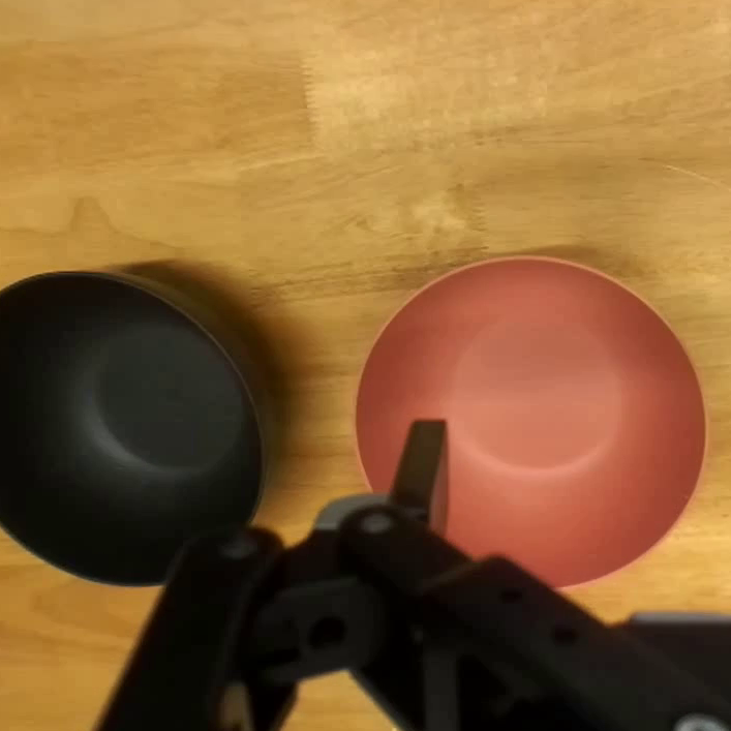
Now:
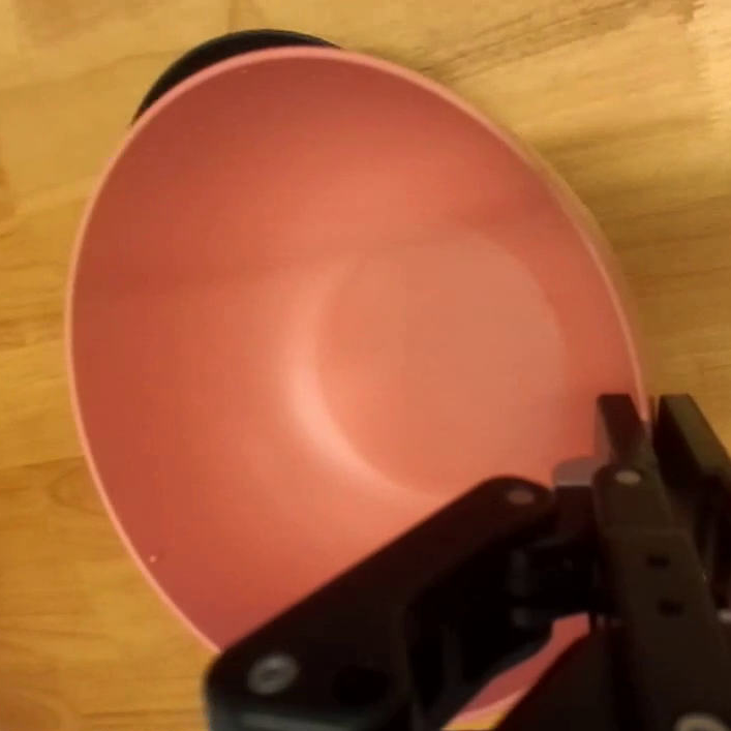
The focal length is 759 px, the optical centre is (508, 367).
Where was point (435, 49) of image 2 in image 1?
[266, 273]
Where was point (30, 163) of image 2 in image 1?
out of view
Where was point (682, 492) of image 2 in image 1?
on the gripper
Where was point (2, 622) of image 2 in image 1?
out of view
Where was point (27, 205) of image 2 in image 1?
out of view
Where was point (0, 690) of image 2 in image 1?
out of view
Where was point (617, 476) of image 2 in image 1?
on the gripper
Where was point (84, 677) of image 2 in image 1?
out of view
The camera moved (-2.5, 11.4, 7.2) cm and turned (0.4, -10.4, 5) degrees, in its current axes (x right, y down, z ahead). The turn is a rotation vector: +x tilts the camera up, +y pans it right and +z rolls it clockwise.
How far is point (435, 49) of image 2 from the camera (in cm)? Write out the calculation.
In image 1: (266, 273)
Lens distortion: small
Corrected for the turn = (266, 273) rotated by (-0.4, 10.4, -5) degrees = (404, 297)
Shift in y = 297 − 49 = 248 px
Pixels from centre = 297 − 367 = -70 px
Depth = (focal length × move down − pixels from centre × move ahead) / shift = (759 × 11.4 − (-70) × 7.2) / 248 = (8652.6 − (-504)) / 248 = 9156.6 / 248 = 36.9 cm
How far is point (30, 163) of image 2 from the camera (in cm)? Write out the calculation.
In image 1: out of view, so can't triangulate
Estimated depth ≈ 44.5 cm
